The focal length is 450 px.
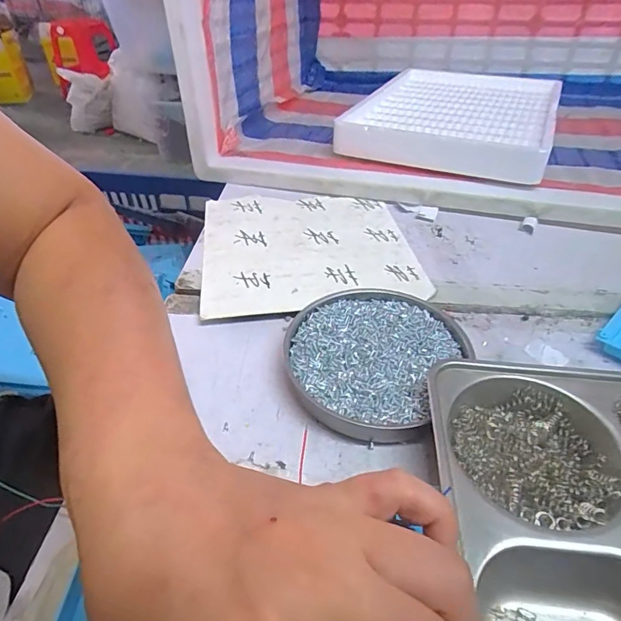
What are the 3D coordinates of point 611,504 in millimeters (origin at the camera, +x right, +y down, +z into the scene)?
(159, 102, 239)

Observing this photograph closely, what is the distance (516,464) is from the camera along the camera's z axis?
268mm

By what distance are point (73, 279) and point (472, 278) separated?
0.34m

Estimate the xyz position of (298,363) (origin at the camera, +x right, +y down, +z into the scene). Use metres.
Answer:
(-0.009, 0.039, 0.337)

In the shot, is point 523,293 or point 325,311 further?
point 523,293

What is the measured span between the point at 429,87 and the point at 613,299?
1.621 ft

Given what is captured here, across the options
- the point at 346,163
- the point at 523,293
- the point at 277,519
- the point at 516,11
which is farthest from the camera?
the point at 516,11

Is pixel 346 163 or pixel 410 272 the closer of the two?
pixel 410 272

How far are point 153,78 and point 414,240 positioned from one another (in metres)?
2.14

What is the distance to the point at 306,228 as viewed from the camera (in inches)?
19.52

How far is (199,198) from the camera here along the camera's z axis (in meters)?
1.18

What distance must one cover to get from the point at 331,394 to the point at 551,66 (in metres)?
0.75

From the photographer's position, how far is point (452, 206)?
525 millimetres

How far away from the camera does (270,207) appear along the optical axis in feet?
1.74

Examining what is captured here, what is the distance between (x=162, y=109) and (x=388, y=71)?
1.56m

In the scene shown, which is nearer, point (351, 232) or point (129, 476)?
point (129, 476)

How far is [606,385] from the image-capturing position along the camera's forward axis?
291 millimetres

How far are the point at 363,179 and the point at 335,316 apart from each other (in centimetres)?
24.2

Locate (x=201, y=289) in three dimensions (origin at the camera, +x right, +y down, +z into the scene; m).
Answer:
(-0.098, -0.018, 0.407)

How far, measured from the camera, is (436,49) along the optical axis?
76.8 cm

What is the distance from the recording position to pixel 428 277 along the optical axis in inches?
16.94

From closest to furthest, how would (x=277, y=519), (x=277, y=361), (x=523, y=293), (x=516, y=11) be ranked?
(x=277, y=519)
(x=277, y=361)
(x=523, y=293)
(x=516, y=11)

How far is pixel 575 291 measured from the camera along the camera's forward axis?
1.362ft
